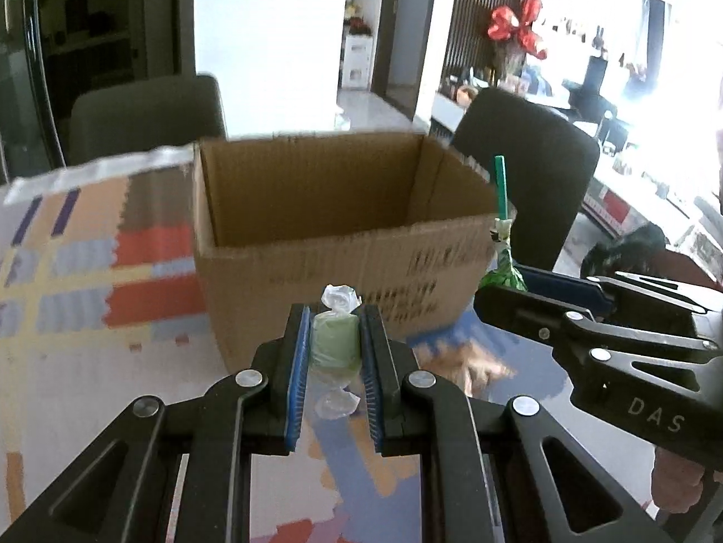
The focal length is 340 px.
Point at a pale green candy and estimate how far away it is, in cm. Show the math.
Location: (337, 337)
Edges: (335, 311), (335, 367)
Size in the image = 367 - 311 = 56 px
Real size: about 2.0 cm
Depth = focal length * real size / size in the image = 340 * 2.0 / 56 = 12.1 cm
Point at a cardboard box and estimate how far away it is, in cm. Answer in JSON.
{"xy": [389, 215], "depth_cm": 39.2}
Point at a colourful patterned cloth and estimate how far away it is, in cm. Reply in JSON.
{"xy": [77, 310], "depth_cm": 29.2}
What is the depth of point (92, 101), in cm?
58.3
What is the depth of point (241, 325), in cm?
22.0
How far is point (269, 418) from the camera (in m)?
0.069
